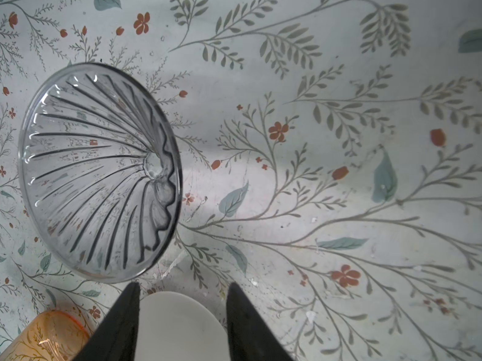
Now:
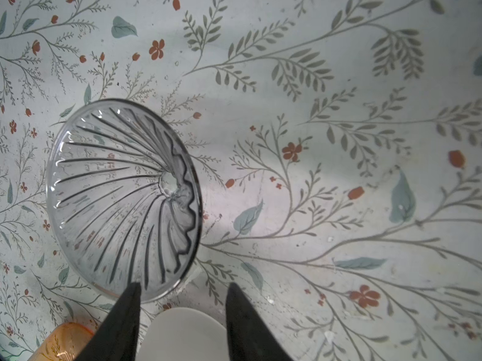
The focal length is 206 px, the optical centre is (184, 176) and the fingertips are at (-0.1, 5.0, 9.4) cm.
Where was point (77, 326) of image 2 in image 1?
[60, 313]
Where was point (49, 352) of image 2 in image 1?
[31, 341]
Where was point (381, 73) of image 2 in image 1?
[368, 50]
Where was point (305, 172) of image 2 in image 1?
[291, 153]
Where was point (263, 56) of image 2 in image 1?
[251, 31]
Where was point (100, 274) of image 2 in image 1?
[77, 255]
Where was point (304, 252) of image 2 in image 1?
[288, 233]
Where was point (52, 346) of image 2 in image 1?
[34, 335]
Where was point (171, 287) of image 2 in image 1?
[149, 264]
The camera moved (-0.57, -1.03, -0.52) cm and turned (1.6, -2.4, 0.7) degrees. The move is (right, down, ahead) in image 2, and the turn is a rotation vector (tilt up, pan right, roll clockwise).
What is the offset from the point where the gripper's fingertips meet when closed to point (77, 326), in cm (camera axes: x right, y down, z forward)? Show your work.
Match in image 1: (60, 313)
Lens distortion: small
With the camera's turn undone = (60, 313) rotated by (-1.6, 2.4, -0.7) degrees = (71, 319)
Shift in y = 319 - 326 = -7 px, too small to triangulate
Estimated depth ~ 25.4 cm
Right of the camera ~ -13.2 cm
Down from the camera ~ 17.3 cm
From the fingertips = (right, down, depth) - fingertips = (-13.2, 17.3, 25.4) - (-0.1, 5.0, 9.4) = (-13.1, 12.3, 16.0) cm
Between the fingers? no
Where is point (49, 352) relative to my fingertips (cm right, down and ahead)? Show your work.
Match in image 1: (31, 341)
Lens distortion: small
With the camera's turn undone = (31, 341) rotated by (-1.6, 2.4, -0.7) degrees = (43, 347)
Shift in x = 43 - 49 = -6 px, too small to triangulate
Estimated depth ~ 24.5 cm
Right of the camera ~ -16.0 cm
Down from the camera ~ 19.7 cm
From the fingertips = (right, down, depth) - fingertips = (-16.0, 19.7, 24.5) - (-0.1, 5.0, 9.4) = (-15.9, 14.7, 15.1) cm
Between the fingers? no
